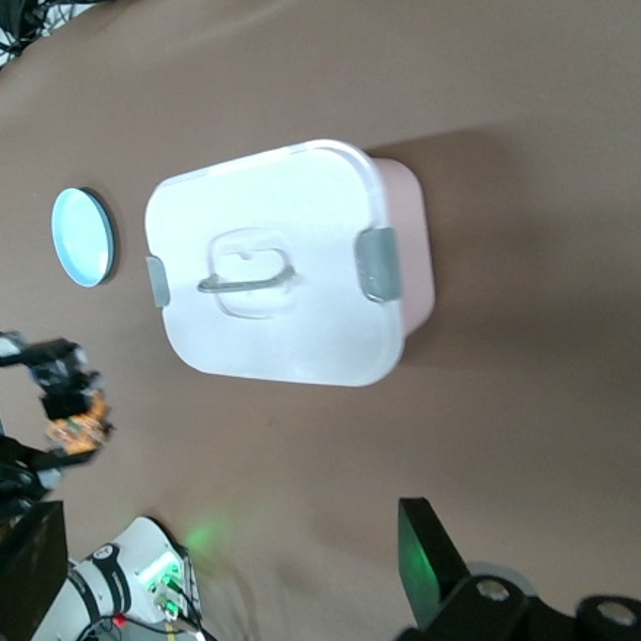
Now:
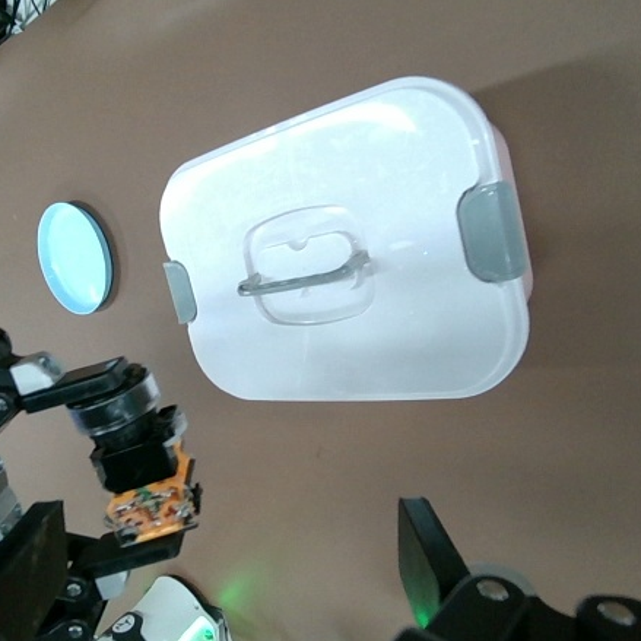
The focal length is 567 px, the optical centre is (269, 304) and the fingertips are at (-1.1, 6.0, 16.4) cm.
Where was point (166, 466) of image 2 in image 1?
[83, 407]
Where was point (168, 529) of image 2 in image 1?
[87, 448]
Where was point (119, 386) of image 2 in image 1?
[58, 355]
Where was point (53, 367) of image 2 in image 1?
[20, 341]
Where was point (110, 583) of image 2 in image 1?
[47, 475]
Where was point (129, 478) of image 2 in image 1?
[61, 412]
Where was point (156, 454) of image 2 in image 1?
[78, 399]
